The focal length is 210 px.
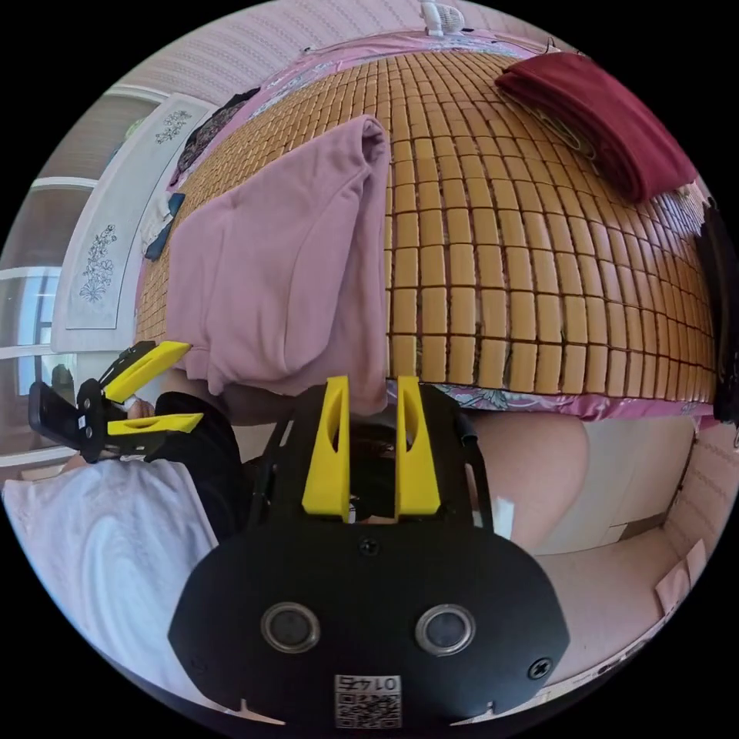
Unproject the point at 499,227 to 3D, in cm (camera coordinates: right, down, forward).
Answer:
(11.3, -13.0, 14.2)

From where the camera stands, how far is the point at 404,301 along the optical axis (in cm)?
17.9

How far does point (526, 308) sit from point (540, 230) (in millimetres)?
77

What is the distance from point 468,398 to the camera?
193mm

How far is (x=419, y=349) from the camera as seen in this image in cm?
17.9

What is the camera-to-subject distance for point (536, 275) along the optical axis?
0.134m

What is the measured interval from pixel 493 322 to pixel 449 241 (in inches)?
3.14

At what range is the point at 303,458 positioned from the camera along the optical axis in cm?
7.2

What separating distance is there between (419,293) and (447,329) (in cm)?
3.9

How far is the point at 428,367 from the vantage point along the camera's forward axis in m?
0.178

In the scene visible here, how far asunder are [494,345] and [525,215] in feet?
0.417

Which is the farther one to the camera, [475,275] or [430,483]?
[475,275]

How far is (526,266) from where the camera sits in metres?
0.136

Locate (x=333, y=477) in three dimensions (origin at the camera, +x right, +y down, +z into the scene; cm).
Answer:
(-1.2, 3.4, 6.6)

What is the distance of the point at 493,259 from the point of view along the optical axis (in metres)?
0.147

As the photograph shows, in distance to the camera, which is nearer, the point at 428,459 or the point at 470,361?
the point at 428,459

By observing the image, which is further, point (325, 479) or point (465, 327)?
point (465, 327)

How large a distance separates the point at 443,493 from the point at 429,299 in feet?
0.497

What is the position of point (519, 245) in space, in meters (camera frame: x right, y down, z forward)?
(0.125, -0.110, 0.137)

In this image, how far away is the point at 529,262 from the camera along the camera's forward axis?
0.443 feet

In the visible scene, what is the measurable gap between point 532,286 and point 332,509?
19.8cm
